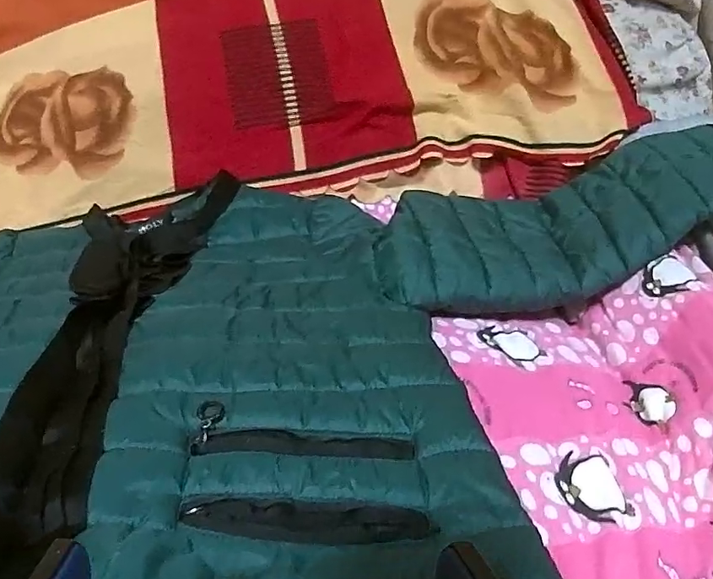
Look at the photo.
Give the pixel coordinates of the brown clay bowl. brown clay bowl not found
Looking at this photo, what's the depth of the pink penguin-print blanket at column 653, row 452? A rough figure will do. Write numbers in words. two hundred ninety-three millimetres
